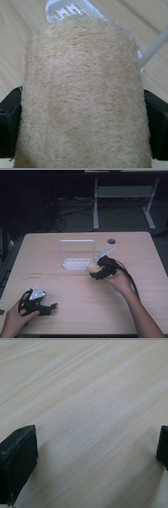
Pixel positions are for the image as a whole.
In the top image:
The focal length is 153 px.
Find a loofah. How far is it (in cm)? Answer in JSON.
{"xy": [82, 97], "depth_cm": 6.2}
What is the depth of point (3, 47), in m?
0.21
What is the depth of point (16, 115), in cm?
7.2
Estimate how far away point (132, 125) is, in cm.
6.4
